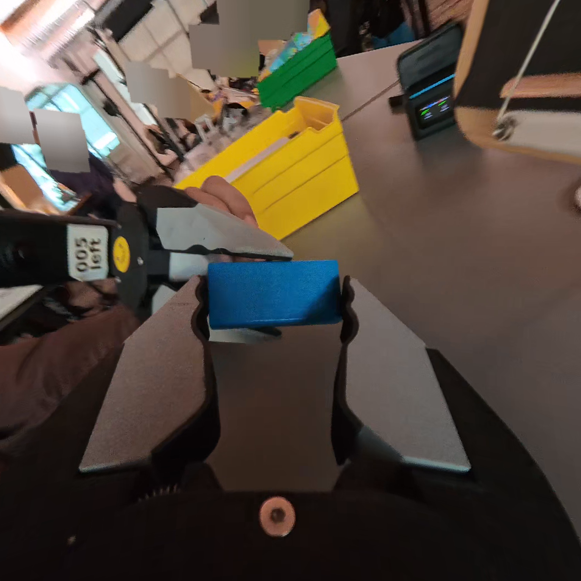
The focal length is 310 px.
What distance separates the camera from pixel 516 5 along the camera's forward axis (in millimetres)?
181

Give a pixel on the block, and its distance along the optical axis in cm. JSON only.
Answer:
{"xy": [270, 293], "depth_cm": 13.2}

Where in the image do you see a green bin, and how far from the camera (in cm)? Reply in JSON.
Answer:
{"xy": [298, 73], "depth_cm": 108.4}

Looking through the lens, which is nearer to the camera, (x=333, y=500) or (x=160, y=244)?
(x=333, y=500)

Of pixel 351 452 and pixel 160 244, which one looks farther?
pixel 160 244

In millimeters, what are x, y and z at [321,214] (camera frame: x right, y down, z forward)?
(39, -98, 414)

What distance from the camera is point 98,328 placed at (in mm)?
345

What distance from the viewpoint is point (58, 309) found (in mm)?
2011

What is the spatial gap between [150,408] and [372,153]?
485mm

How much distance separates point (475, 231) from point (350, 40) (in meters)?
2.197

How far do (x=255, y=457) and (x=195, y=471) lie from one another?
17.7 centimetres

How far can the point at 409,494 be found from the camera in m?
0.060

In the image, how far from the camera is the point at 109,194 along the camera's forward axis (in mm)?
2720

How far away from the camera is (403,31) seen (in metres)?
3.417

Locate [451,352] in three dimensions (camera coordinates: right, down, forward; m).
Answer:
(0.102, 0.040, 0.199)

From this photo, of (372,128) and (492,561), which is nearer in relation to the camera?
(492,561)

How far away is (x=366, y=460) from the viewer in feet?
0.220

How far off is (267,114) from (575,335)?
1232 mm

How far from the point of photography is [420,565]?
0.043 m

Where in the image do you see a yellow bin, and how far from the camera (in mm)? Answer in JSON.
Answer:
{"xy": [298, 171], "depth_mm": 366}

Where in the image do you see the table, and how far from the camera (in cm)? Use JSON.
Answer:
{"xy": [503, 297], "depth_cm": 21.0}
